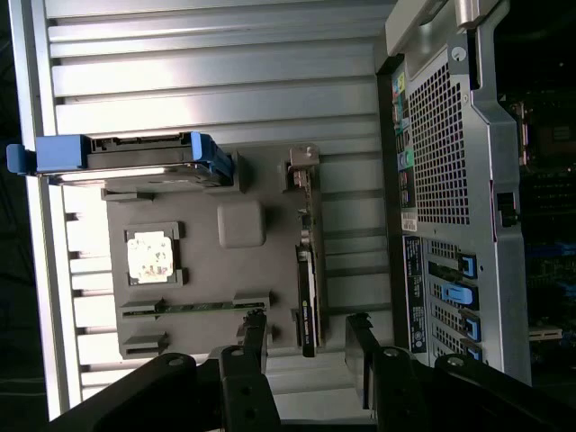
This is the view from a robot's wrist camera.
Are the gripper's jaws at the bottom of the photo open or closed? Open
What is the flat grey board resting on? A ridged metal surface
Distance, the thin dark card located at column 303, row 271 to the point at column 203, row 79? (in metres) about 0.223 m
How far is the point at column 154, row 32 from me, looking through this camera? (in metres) about 0.360 m
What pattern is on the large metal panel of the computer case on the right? A grid of small holes
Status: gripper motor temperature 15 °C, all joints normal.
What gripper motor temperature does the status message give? The gripper motor temperature is 15 °C.
